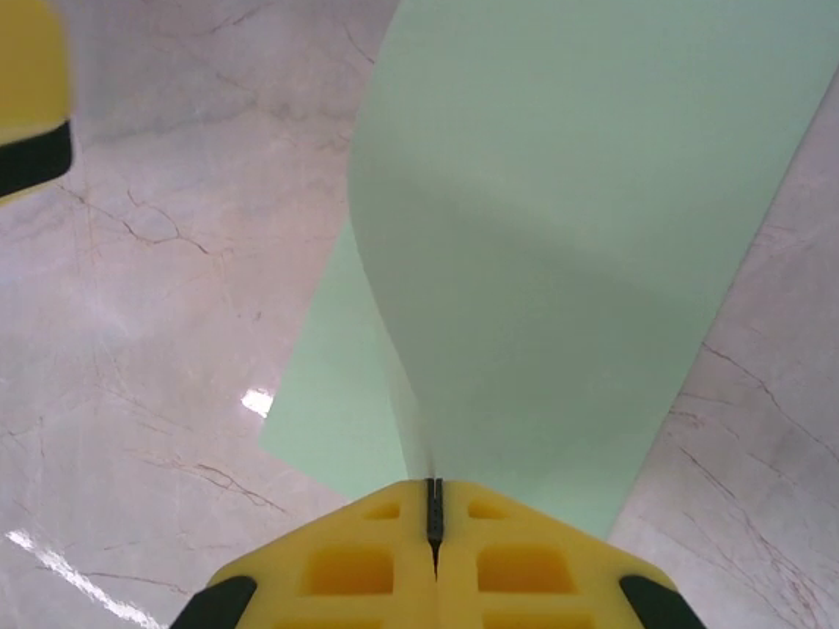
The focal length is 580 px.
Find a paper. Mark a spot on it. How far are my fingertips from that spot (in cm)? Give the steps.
Where the fingertips would meet: pixel (436, 514), depth ≈ 9.3 cm
Paper: pixel (596, 207), depth ≈ 14.5 cm
Ahead = object depth - fingertip depth = 14.5 - 9.3 = 5.2 cm
Right of the fingertips ≈ 4.1 cm
Down from the fingertips ≈ -5.8 cm
Total distance = sqrt(ahead^2 + right^2 + down^2) = sqrt(5.2^2 + 4.1^2 + (-5.8)^2) = 8.8 cm
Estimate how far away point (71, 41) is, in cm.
19.1
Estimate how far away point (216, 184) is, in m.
0.176
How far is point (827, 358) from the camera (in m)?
0.131
